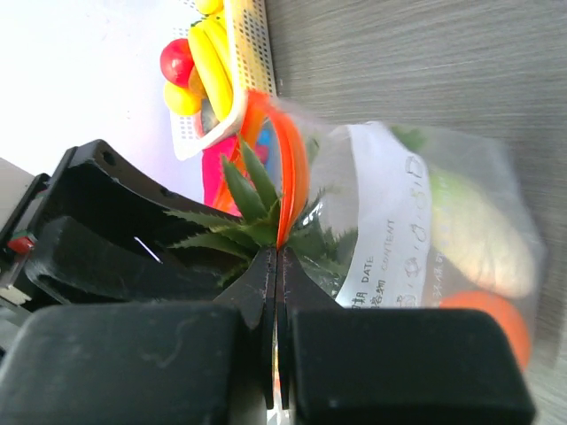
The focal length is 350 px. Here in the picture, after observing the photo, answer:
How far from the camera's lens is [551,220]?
29.0 cm

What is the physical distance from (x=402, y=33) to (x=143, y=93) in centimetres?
56.6

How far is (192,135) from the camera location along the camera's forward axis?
70.0 centimetres

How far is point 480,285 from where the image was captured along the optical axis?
29.4 centimetres

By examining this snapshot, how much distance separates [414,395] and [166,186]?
2.794ft

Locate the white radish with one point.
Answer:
[469, 221]

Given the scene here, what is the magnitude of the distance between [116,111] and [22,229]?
2.273 feet

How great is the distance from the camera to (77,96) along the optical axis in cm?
67.8

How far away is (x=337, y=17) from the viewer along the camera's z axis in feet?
1.560

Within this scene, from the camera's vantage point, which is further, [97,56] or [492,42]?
[97,56]

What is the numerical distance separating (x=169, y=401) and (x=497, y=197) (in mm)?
345

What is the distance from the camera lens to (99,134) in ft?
2.349

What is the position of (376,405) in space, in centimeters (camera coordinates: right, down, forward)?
(0.8, 1.7, 3.0)

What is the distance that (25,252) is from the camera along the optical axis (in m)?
0.118

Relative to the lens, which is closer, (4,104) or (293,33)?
(293,33)

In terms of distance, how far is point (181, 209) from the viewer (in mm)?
169

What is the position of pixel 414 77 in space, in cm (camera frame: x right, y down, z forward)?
(14.5, -15.1, 38.7)

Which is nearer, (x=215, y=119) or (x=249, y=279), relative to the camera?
(x=249, y=279)
